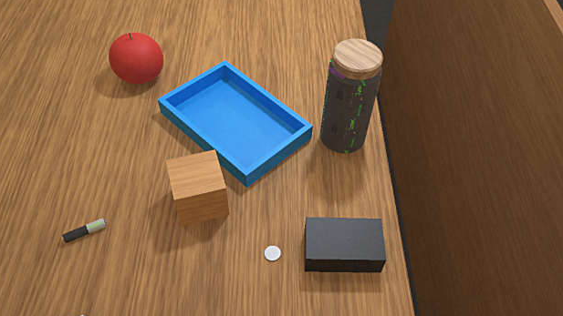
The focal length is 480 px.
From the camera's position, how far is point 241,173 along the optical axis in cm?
57.5

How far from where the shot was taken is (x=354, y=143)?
0.605 m

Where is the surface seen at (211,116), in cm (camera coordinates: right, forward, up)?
(-9.4, 65.6, 5.6)

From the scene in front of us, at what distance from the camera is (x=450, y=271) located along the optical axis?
1.019 m

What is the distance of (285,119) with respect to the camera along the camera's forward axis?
649mm

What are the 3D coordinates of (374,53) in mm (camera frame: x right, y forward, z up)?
(103, 529, 116)

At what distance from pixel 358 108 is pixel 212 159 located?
17.6 centimetres

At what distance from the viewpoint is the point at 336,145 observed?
608 millimetres

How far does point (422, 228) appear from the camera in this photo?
1212 mm

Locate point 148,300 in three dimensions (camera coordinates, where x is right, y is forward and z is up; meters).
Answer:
(-0.136, 0.499, -0.146)

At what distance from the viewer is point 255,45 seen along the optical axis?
0.755 meters

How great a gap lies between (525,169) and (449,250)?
361 millimetres

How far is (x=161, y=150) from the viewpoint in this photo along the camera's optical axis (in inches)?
24.45

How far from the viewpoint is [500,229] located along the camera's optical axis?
0.793 metres
